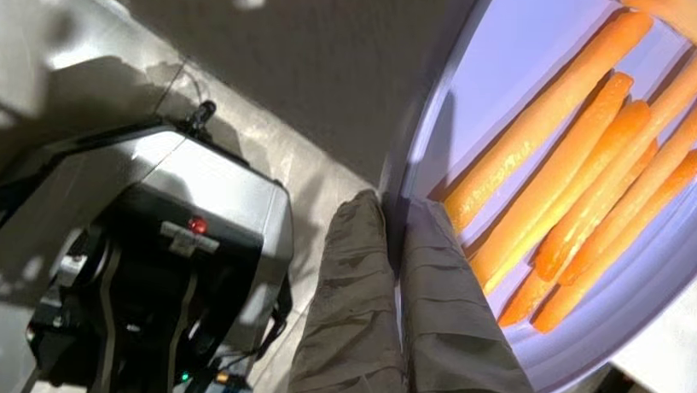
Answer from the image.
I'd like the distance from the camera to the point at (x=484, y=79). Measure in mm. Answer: 135 millimetres
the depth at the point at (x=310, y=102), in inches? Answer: 44.8 inches
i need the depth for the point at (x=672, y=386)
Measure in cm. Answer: 68.4 centimetres
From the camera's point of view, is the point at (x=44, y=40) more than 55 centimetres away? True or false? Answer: true
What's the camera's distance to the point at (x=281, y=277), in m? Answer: 1.021 metres
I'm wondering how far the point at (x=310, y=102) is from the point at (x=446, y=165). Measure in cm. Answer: 101.8 centimetres
